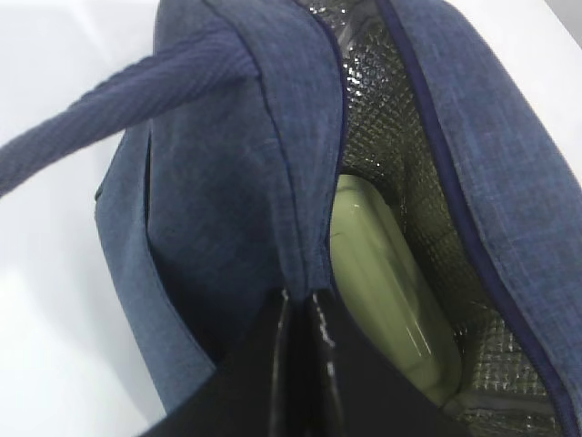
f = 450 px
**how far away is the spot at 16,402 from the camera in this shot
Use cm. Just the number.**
20.9

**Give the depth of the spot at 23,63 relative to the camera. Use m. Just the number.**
0.280

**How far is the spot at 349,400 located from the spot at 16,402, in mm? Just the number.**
204

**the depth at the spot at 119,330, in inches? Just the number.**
9.4

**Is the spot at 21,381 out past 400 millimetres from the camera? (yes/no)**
no

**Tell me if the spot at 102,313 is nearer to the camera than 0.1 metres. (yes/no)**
no

